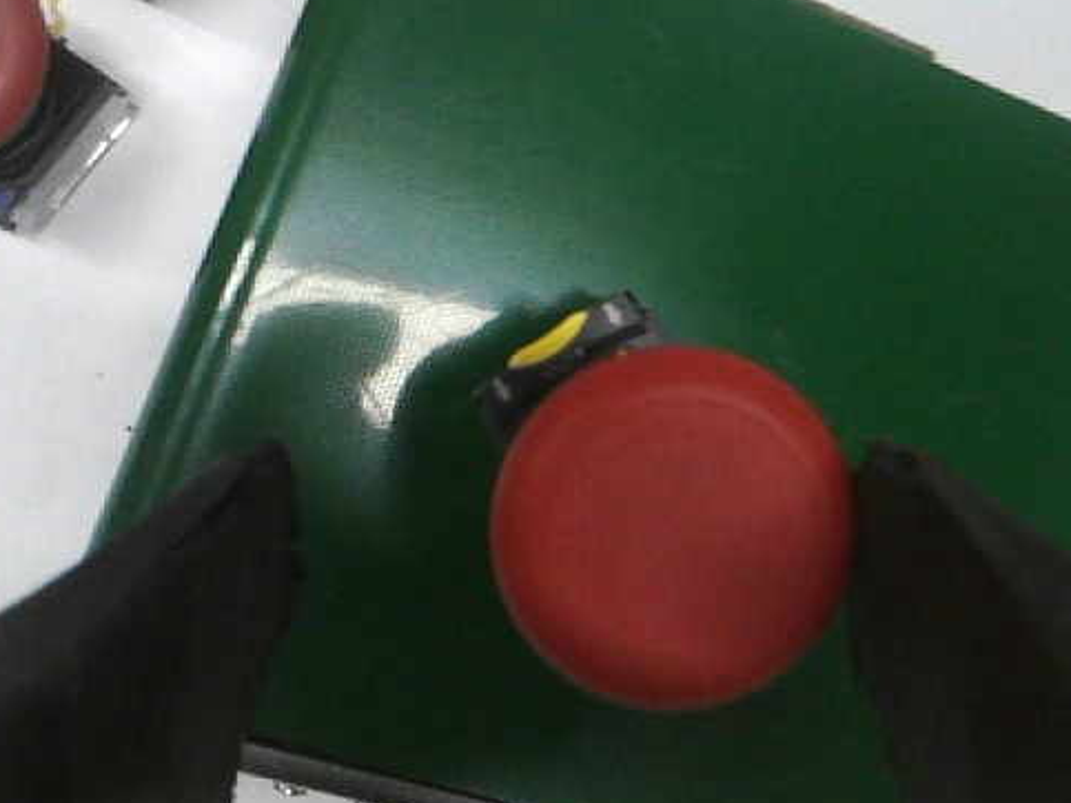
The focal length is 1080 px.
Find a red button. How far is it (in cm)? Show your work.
Position in the image: (675, 520)
Endpoints: (672, 347), (672, 708)
Span in pixels = 708 − 347 = 361 px
Physical span ≈ 3.8 cm
Depth = focal length × physical span / span in pixels = 1080 × 3.8 / 361 = 11.4 cm
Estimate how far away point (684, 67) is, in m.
0.20
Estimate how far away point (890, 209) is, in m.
0.20
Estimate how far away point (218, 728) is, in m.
0.10
